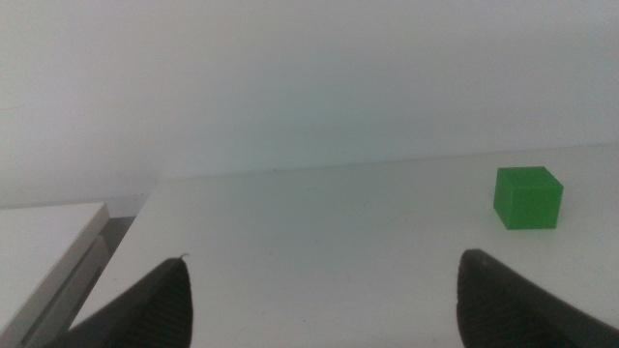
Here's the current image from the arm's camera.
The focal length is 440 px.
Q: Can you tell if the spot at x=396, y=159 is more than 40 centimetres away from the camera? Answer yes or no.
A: yes
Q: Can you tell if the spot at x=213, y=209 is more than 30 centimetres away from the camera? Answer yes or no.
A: yes
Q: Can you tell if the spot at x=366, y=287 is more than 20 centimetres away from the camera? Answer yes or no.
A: yes
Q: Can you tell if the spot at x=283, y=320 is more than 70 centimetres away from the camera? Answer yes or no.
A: no
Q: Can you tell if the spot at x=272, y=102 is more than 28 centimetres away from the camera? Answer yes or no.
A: yes
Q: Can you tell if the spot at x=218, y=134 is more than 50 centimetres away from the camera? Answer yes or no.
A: yes
